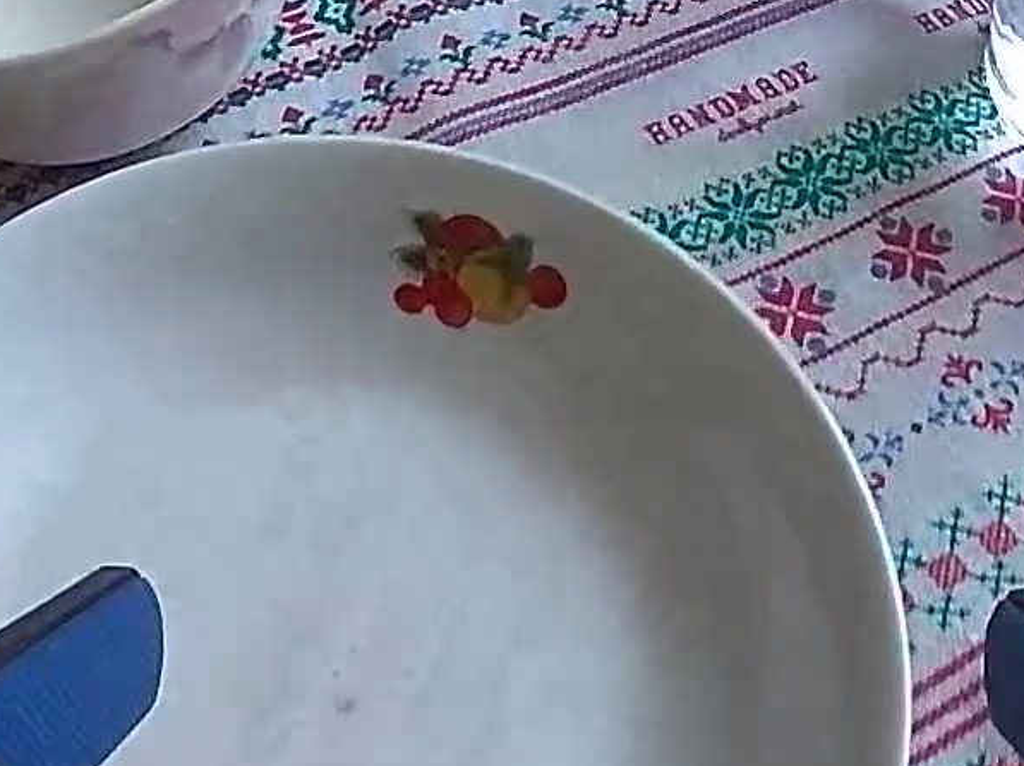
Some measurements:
**Report the longest visible dimension of the fruit motif located at (472, 273).**
around 1.1 inches

**need width of the fruit motif located at (472, 273)**
Roughly 0.7 inches.

**How far does the fruit motif located at (472, 273) lie from the point of view of this shot?**
I'd estimate 8.7 inches.

**what depth is the wide white plate located at (530, 621) at**
Looks like 8.1 inches.

